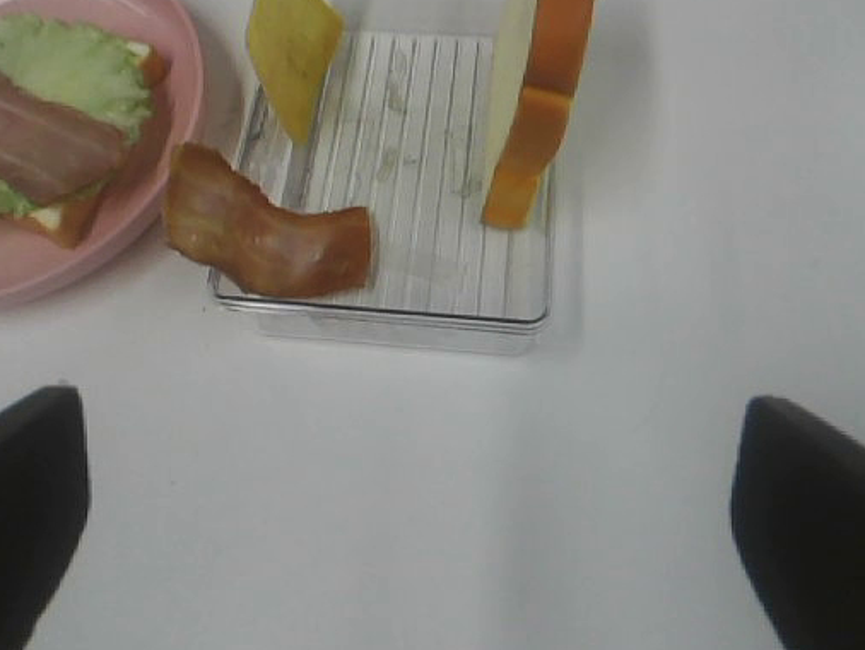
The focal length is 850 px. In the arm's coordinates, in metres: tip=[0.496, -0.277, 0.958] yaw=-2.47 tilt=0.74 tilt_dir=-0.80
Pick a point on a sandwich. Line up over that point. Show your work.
Sandwich: pixel (9, 117)
Going straight down, the gripper lands at: (455, 526)
Error right in the picture ~ -0.201 m
Error up in the picture ~ 0.178 m
Picture right, in the arm's axes = (cos(yaw), sin(yaw)) = (cos(-2.47), sin(-2.47)) = (-0.783, -0.622)
Picture up, in the arm's axes = (-sin(yaw), cos(yaw)) = (0.622, -0.783)
Move = error right * picture right + error up * picture up = -0.201 * (-0.783, -0.622) + 0.178 * (0.622, -0.783) = (0.268, -0.014) m
Goal = tip + move = (0.496, -0.277) + (0.268, -0.014) = (0.764, -0.291) m
Distance to move = sqrt(0.268**2 + (-0.014)**2) = 0.268 m
Lined up before moving (within 0.02 m)? 0.268 >= 0.02, so no
